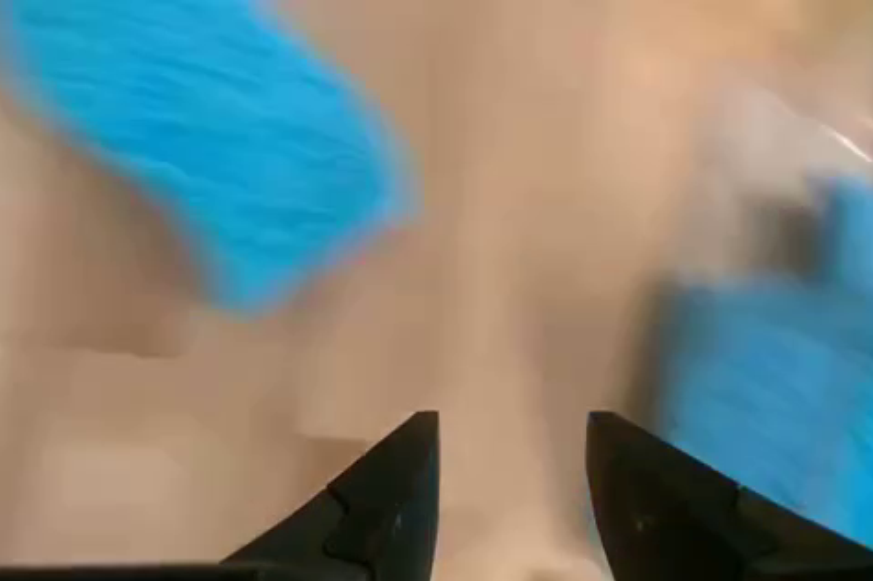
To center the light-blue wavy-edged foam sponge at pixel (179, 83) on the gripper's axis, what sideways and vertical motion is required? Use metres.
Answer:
0.087 m left, 0.062 m up
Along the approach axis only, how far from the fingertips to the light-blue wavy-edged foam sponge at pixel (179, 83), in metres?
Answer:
0.073 m
